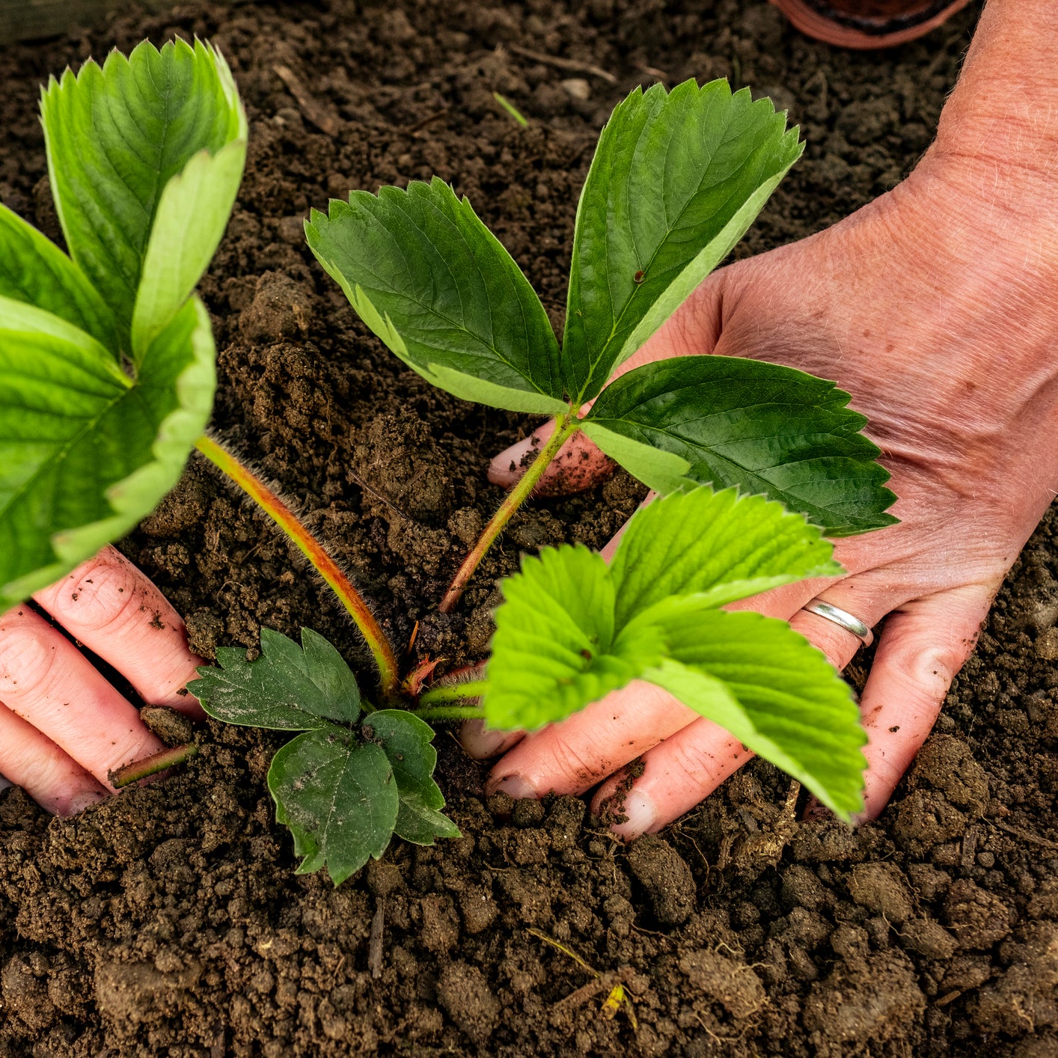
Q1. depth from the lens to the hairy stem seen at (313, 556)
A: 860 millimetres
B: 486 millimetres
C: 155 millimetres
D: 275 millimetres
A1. D

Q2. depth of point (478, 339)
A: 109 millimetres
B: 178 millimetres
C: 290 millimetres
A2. C

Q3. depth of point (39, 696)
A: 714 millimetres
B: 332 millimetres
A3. B

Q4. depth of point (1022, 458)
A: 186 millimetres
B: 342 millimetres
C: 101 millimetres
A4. B

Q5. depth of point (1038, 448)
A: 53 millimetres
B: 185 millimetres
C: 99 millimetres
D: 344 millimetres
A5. D

